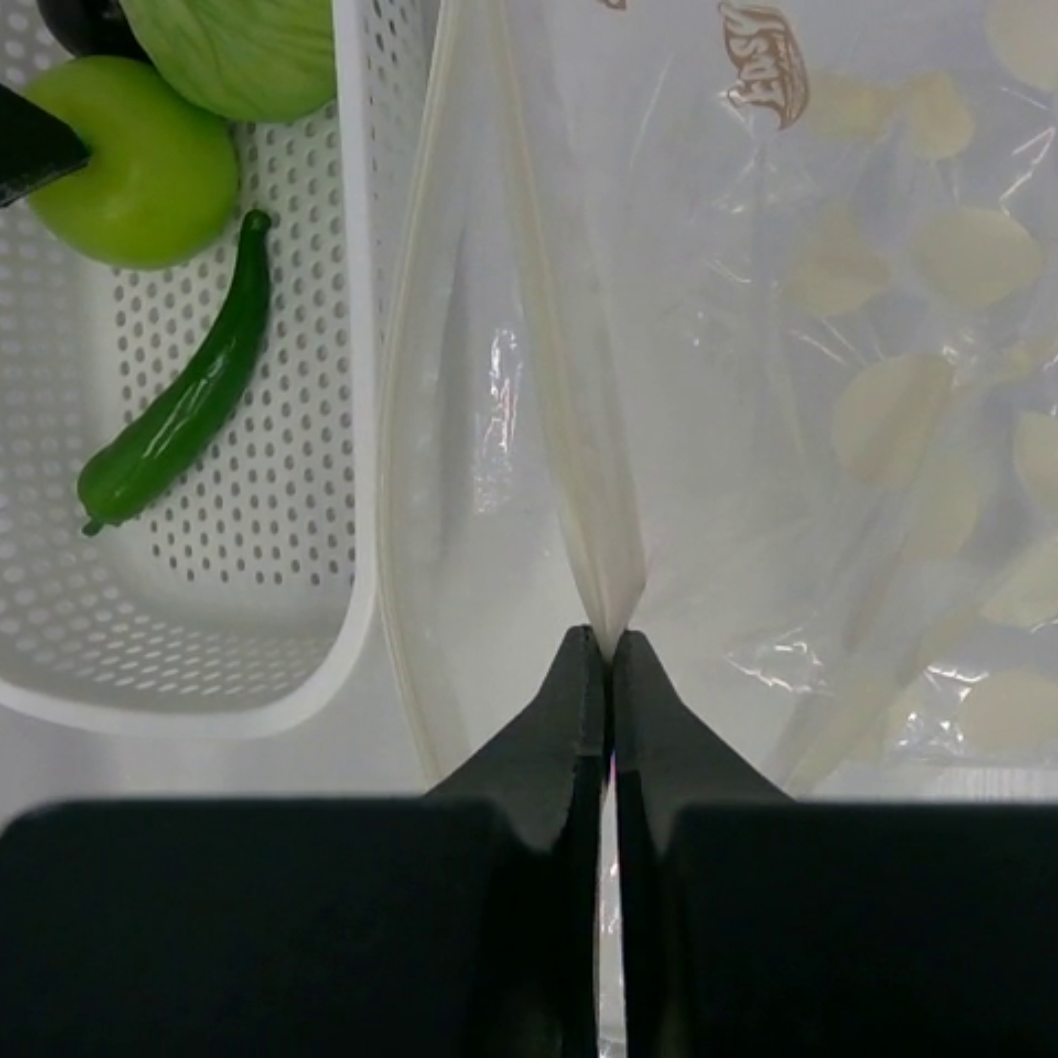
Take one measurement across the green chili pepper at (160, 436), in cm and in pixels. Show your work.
Physical size ≈ 14.5 cm
Opposite edges: (103, 527), (267, 269)
Apparent size = √((267 - 103)² + (527 - 269)²) = 306 px
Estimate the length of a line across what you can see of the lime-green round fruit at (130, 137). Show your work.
Physical size ≈ 7.7 cm
Opposite edges: (128, 61), (136, 268)
Apparent size = √((136 - 128)² + (268 - 61)²) = 207 px
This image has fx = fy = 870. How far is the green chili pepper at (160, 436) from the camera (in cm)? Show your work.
Depth = focal length × physical size / apparent size = 870 × 14.5 / 306 = 41.2 cm
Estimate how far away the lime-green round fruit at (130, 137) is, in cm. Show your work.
Depth = focal length × physical size / apparent size = 870 × 7.7 / 207 = 32.4 cm
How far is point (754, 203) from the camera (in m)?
0.317
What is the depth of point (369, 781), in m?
0.402
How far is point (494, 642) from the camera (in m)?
0.365
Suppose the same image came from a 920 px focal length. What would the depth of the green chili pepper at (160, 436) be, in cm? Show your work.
Depth = focal length × physical size / apparent size = 920 × 14.5 / 306 = 43.6 cm
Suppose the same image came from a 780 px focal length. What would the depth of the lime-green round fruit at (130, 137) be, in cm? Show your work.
Depth = focal length × physical size / apparent size = 780 × 7.7 / 207 = 29.0 cm
